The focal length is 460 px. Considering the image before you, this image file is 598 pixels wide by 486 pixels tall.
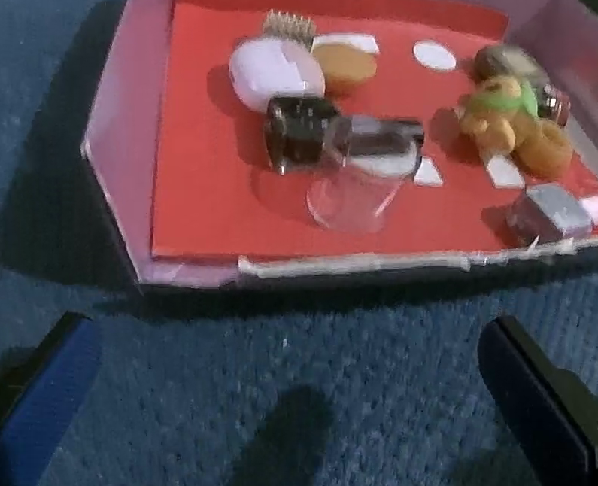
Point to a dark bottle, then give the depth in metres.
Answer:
(306, 133), 0.190 metres

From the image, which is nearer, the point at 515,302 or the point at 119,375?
the point at 119,375

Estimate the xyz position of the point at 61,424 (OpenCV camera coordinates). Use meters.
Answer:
(-0.050, 0.040, 0.085)

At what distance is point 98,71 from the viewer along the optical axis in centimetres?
22.4

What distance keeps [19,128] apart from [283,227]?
0.447 feet

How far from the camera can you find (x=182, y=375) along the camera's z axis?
14.2 cm

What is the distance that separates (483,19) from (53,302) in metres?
0.343

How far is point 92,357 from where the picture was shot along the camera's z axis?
10.4cm

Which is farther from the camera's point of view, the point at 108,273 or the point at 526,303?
the point at 526,303

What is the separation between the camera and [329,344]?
0.523 feet

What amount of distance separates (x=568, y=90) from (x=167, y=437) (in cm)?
36.2

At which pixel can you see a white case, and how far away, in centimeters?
[272,69], 21.2 centimeters

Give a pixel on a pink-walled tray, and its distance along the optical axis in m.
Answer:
(118, 99), 0.130 m

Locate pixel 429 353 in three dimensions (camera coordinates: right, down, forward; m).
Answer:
(0.048, 0.042, 0.164)

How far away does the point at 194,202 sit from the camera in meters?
0.179

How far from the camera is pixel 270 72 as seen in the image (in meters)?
0.211

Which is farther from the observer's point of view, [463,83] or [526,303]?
[463,83]

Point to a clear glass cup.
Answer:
[355, 197]

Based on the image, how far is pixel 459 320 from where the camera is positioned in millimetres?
175

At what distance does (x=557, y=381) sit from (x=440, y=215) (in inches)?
5.19

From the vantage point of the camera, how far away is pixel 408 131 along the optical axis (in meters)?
0.204

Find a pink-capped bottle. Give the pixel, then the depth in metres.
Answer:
[562, 212], 0.190 metres
